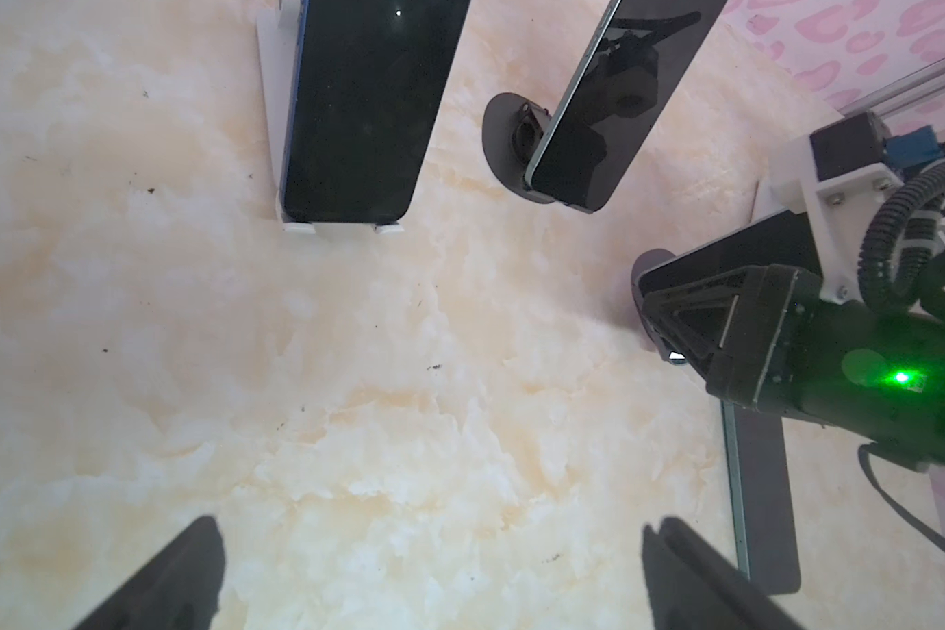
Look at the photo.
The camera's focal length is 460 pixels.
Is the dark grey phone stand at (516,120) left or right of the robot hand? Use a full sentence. The dark grey phone stand at (516,120) is positioned to the gripper's right.
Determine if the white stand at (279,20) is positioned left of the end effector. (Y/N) Y
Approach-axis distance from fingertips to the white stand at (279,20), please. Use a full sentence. The gripper's remaining advance to be level with the white stand at (279,20) is 238 mm.
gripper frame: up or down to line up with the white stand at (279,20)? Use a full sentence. In the gripper's own frame, the vertical direction toward the white stand at (279,20) is up.
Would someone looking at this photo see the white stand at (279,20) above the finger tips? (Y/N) Y.
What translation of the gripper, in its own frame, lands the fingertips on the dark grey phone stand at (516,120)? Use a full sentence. The TCP reaches the dark grey phone stand at (516,120) after a tool-frame translation of 68 mm to the right, 33 mm up and 305 mm forward.
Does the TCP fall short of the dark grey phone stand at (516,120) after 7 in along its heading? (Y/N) Y
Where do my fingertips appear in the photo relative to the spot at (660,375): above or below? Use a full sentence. The fingertips appear below the spot at (660,375) in the photo.
